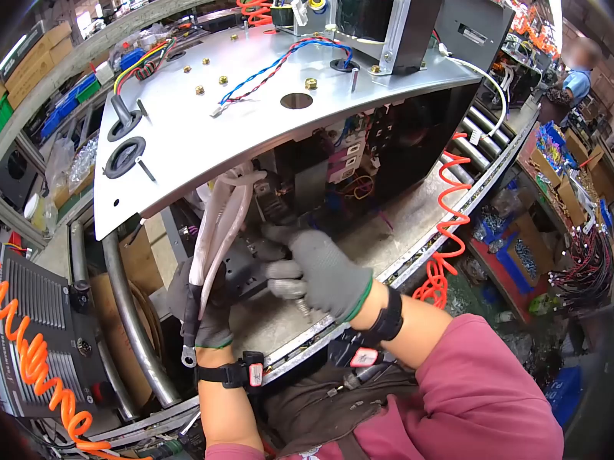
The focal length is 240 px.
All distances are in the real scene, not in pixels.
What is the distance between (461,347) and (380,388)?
32.0 cm

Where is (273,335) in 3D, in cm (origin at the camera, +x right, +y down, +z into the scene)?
(-5.5, 17.4, 35.7)

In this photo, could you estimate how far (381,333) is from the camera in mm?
223

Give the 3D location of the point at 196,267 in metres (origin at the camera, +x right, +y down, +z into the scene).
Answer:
(-0.113, 0.039, 0.222)

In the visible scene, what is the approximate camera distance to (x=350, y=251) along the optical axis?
16.86 inches

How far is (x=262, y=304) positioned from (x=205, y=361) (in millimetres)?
146

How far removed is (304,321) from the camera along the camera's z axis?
371mm

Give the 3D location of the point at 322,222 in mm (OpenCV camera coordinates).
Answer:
(29, -15, 451)

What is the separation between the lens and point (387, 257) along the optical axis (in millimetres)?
420

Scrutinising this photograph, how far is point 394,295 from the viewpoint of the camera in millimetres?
242

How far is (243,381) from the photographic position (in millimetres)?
280

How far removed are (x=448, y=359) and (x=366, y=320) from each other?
3.94 inches

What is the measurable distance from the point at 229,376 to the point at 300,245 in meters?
0.207

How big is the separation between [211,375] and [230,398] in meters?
0.041

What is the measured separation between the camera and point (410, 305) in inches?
9.83

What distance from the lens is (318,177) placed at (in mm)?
284

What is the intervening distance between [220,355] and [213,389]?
0.053 metres

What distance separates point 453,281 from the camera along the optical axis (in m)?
1.135
